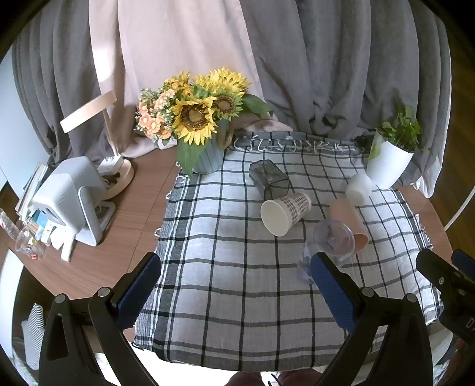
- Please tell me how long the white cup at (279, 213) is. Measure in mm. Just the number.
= 99
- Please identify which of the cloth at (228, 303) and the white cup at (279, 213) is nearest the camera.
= cloth
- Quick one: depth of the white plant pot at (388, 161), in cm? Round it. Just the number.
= 37
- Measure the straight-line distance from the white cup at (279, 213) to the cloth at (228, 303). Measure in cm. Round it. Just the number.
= 18
